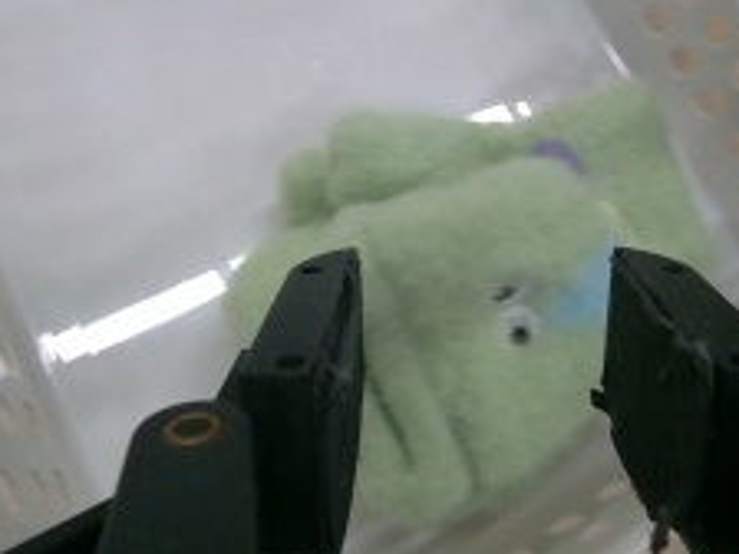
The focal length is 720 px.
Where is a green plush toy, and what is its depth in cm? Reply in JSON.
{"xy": [483, 212], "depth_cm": 13.9}
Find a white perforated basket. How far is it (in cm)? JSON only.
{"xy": [54, 37], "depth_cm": 18.9}
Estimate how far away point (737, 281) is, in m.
0.222
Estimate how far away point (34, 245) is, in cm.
17.4
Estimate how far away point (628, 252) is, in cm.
9.9
